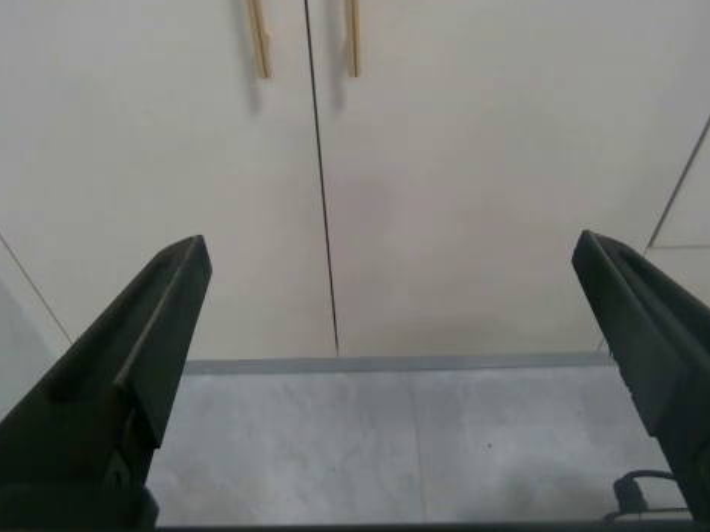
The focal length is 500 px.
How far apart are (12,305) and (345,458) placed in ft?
1.698

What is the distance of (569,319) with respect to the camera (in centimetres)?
71.0

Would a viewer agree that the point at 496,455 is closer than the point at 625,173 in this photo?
No

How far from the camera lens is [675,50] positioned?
0.457 meters

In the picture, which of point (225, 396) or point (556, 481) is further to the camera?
point (225, 396)

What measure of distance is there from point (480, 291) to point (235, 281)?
1.071 ft

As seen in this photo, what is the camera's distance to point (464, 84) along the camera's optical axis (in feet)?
1.562

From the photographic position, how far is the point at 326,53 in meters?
0.455

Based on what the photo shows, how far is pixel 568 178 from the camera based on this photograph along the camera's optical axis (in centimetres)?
55.0

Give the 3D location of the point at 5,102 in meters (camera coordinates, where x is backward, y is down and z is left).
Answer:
(-0.486, -0.161, 0.344)

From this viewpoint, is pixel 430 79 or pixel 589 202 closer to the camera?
pixel 430 79

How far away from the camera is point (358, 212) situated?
22.80 inches

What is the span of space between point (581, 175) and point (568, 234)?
0.084m

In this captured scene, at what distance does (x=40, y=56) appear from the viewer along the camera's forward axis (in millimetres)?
456

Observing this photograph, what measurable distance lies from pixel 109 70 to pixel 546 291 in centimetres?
57.4

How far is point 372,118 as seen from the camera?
1.638ft

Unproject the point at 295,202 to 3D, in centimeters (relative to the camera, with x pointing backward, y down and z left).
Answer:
(-56.8, -7.3, 6.9)
